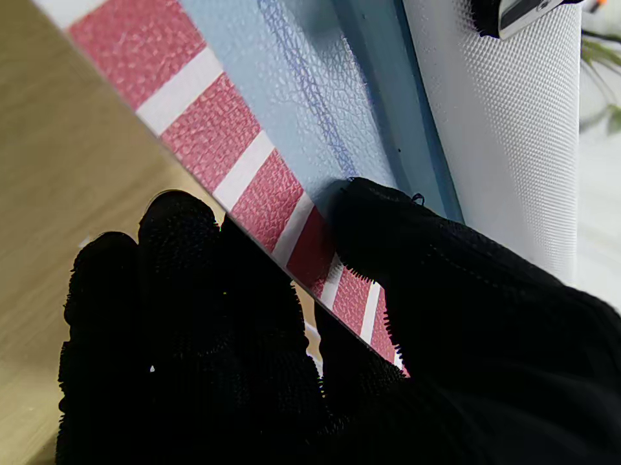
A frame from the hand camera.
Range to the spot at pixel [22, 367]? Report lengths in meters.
0.163
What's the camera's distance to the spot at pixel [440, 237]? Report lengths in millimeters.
72
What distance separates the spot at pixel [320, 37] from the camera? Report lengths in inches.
3.5
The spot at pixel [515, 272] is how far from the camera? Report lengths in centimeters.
6.3
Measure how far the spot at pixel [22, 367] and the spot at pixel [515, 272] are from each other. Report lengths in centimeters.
20.8
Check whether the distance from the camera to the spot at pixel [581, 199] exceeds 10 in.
yes
